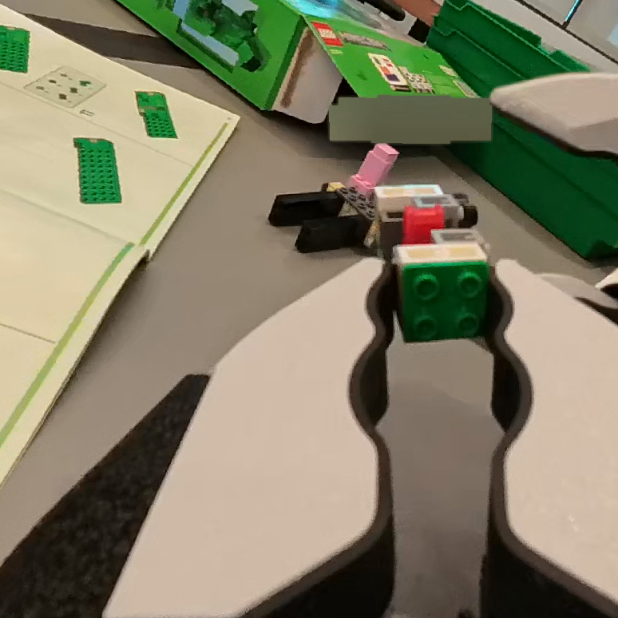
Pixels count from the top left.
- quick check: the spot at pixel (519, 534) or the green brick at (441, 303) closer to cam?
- the spot at pixel (519, 534)
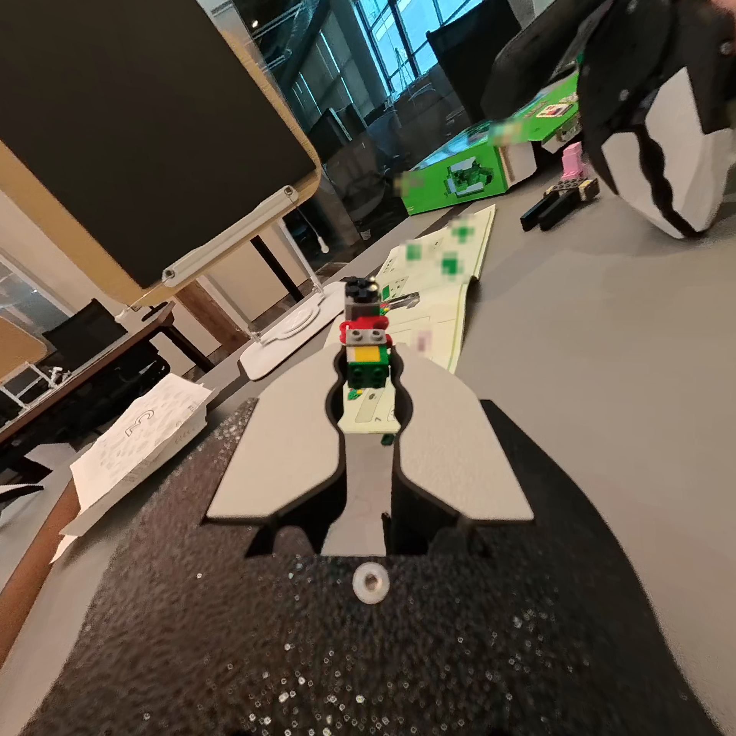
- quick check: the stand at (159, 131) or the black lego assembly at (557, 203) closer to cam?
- the black lego assembly
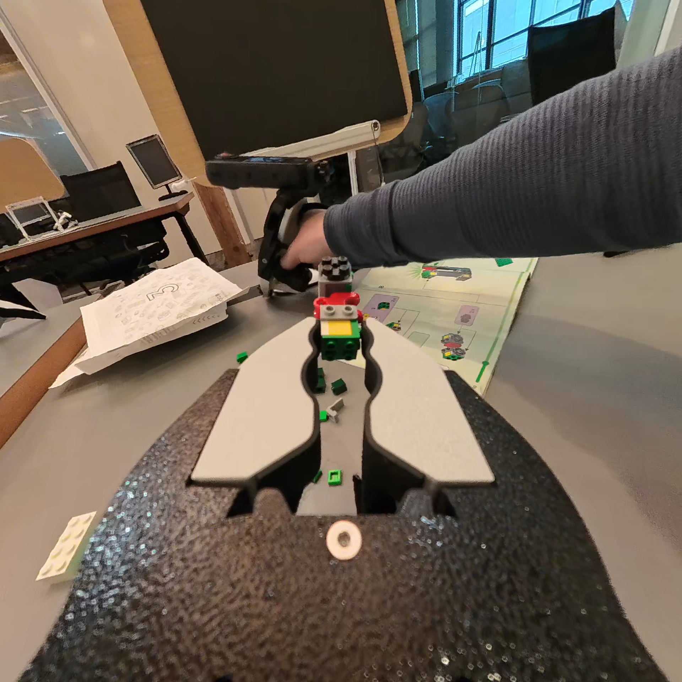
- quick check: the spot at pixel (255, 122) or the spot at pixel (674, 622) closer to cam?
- the spot at pixel (674, 622)
